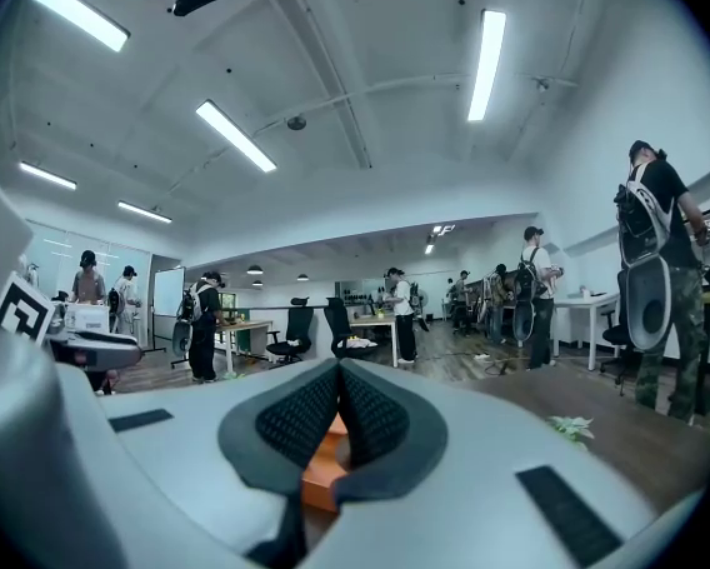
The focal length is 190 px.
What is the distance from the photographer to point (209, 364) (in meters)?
2.022

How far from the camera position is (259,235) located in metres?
3.550

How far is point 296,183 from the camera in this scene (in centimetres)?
336.1

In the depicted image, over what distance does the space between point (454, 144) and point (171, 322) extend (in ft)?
19.202

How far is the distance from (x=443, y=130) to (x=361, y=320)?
3.360 meters

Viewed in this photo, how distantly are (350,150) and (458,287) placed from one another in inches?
166.59

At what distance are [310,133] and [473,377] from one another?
4.086 metres

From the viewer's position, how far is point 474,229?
4573mm

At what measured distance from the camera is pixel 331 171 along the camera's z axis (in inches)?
124.77

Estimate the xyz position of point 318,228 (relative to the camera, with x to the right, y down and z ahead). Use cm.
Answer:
(-65.1, -99.5, 319.3)

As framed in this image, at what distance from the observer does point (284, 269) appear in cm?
589.1

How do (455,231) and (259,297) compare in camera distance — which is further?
(259,297)

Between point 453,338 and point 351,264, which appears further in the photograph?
point 351,264

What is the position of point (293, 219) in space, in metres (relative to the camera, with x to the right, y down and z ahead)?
(-1.180, -1.236, 3.345)

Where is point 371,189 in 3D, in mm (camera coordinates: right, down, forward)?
(304, -1614, 2973)

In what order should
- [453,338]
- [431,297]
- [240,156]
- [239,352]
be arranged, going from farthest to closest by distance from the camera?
[431,297] > [453,338] > [239,352] > [240,156]

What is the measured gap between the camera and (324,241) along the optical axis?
323.3 cm

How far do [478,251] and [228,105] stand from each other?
6023 mm

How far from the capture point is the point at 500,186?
7.854ft

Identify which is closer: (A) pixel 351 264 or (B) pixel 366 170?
(B) pixel 366 170

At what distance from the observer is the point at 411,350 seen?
296.2cm

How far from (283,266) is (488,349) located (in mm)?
5851

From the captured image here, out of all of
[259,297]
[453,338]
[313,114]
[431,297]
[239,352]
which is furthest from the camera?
[259,297]
